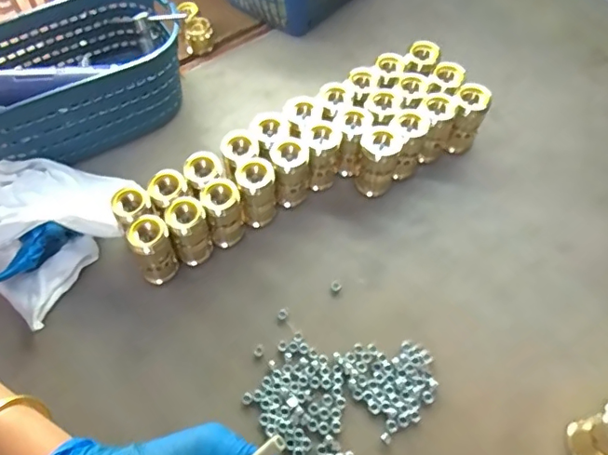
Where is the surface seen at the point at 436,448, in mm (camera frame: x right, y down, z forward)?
(88, 151, 374)

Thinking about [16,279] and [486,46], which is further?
[486,46]

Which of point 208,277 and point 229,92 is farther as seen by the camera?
point 229,92

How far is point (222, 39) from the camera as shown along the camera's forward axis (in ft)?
1.900

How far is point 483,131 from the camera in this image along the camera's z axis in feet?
1.712

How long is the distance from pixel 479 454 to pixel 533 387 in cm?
6.6

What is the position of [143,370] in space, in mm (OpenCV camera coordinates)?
(-126, 113, 399)

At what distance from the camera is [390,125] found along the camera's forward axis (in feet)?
1.484

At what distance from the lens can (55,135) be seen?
0.455m

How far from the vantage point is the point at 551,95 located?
54.7 centimetres

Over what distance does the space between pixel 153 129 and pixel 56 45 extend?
0.145 m

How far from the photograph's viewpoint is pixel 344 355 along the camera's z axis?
40.1 cm

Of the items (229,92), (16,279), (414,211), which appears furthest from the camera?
(229,92)

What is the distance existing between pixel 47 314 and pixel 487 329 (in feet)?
1.149

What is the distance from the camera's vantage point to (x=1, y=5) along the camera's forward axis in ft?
1.624

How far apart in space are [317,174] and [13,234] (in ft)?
0.877

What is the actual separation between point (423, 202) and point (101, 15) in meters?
0.376

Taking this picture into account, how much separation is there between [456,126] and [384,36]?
0.512ft

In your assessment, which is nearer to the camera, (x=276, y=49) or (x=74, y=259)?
(x=74, y=259)

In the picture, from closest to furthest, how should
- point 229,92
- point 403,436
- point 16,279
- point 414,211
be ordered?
1. point 403,436
2. point 16,279
3. point 414,211
4. point 229,92

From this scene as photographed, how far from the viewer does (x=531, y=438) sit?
0.382 meters

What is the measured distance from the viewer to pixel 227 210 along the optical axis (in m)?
0.410

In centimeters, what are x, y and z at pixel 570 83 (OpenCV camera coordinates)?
(26.5, -14.6, 55.4)
